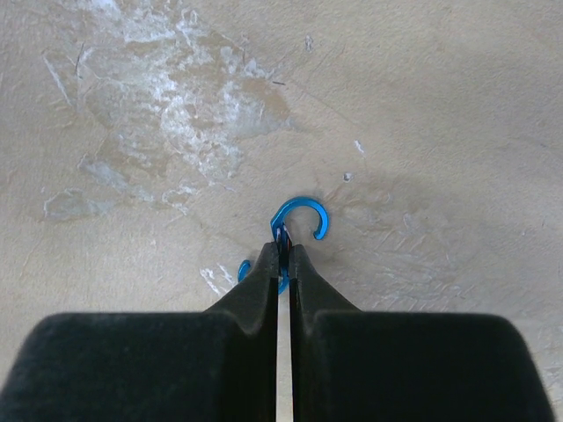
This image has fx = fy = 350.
From where this photo was taken, how far away is point [274, 222] in mm? Answer: 149mm
Is point [454, 64] at less than 200mm from the camera? Answer: yep
Point [273, 161]: how much farther than point [103, 370] in mm? Answer: 112mm
